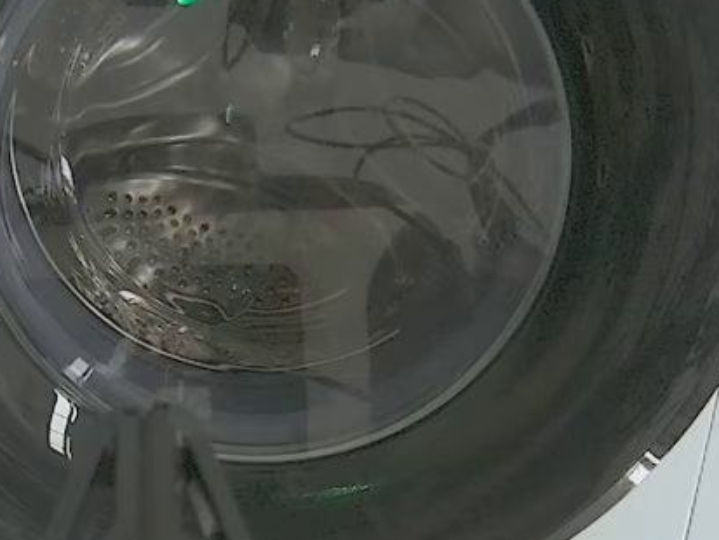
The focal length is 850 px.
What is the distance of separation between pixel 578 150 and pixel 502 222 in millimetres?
49

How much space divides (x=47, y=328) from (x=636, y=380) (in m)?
0.318

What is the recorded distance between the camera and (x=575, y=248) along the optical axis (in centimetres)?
46.1

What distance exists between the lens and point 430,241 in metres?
0.472

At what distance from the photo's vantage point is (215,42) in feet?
1.460

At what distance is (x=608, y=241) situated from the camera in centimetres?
45.2

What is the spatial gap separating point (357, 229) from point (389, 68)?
0.084 metres

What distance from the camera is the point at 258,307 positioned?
486 millimetres

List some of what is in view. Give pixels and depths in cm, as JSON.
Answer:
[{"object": "door", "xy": [274, 147], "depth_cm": 46.3}]

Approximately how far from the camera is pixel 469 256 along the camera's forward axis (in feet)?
1.542

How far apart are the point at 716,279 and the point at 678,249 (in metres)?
0.022

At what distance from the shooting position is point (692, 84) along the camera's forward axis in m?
0.412

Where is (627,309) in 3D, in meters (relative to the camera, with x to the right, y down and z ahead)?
(0.130, 0.021, 0.455)

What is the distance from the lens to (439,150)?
0.460 meters

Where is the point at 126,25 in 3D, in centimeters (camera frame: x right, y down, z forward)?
(-12.0, -12.8, 43.6)
